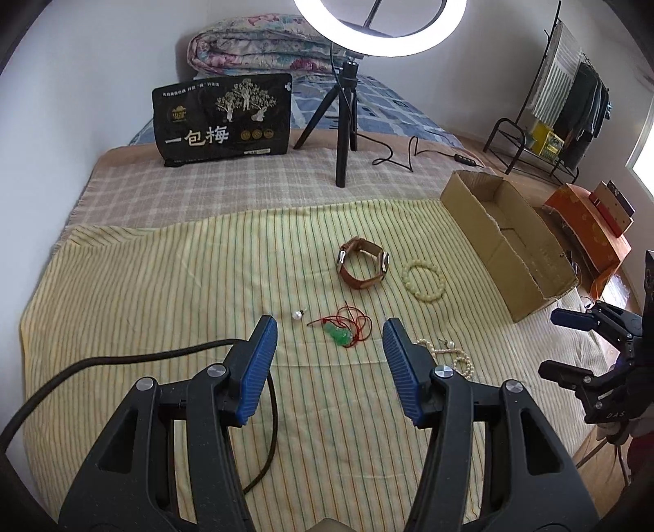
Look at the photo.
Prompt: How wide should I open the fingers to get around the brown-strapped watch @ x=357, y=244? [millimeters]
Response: 56 millimeters

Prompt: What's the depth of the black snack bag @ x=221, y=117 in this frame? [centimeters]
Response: 33.5 centimeters

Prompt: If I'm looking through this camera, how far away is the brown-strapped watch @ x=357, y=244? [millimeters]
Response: 292 millimeters

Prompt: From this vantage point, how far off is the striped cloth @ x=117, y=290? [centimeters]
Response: 20.5 centimeters

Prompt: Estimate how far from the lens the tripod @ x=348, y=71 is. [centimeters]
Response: 30.2 centimeters

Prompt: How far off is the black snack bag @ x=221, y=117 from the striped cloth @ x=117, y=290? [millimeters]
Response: 301 millimeters

